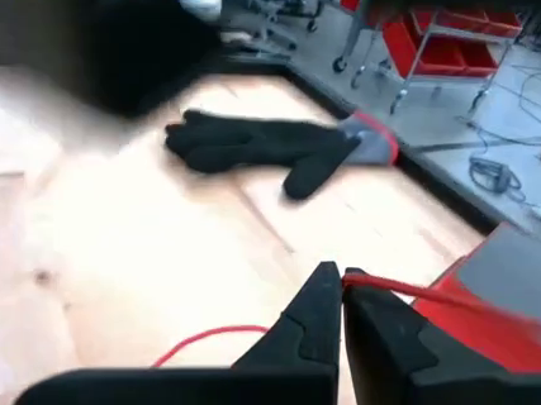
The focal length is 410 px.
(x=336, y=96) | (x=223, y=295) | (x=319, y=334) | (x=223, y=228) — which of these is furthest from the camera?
(x=336, y=96)

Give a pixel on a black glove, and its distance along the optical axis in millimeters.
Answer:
[265,139], 364 millimeters

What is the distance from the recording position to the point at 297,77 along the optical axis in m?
0.535

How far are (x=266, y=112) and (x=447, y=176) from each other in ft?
0.659

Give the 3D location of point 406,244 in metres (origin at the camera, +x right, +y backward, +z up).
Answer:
(0.105, -0.309, -0.033)

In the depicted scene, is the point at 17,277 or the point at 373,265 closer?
the point at 17,277

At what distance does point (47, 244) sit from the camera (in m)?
0.235

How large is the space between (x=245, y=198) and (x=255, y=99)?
0.198 metres

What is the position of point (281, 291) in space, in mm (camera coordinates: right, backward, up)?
(7, -243, -53)

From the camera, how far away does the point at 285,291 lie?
24.3cm

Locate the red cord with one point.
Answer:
(361, 282)

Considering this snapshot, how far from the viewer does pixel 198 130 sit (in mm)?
341

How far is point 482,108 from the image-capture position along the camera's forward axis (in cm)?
346.7

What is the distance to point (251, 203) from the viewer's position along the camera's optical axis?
0.309m

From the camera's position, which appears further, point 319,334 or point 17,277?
point 17,277

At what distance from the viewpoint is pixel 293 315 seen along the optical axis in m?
0.074

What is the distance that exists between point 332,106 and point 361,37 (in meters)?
3.110

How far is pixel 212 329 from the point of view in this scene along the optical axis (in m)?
0.212

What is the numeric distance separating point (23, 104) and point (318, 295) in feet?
1.151
